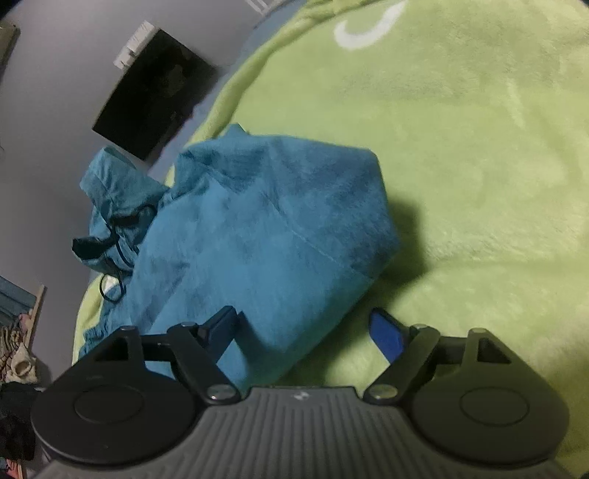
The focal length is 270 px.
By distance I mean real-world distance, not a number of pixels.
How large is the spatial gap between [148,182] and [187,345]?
0.422 metres

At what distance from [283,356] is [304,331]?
0.017 metres

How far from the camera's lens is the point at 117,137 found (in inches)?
57.49

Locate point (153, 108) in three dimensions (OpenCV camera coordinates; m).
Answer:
(-0.957, -0.896, 1.400)

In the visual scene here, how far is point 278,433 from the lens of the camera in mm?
44

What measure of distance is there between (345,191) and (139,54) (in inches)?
72.09

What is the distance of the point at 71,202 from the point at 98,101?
3.269 ft

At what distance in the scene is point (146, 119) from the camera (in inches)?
56.68

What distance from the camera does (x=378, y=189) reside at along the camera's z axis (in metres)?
0.115

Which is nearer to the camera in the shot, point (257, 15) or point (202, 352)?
point (202, 352)

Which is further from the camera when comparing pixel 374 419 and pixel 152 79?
pixel 152 79

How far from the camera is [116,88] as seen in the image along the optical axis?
1230 mm

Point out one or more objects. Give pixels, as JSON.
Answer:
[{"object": "green blanket", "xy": [479, 166]}]

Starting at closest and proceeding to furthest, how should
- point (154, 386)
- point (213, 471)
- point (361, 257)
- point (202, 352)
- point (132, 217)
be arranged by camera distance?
point (213, 471) → point (154, 386) → point (202, 352) → point (361, 257) → point (132, 217)

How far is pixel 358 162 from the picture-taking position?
0.117 metres

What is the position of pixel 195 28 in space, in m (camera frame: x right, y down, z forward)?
(-0.642, -1.321, 1.153)

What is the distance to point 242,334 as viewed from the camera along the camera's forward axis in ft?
0.421

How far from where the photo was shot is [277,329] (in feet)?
0.386
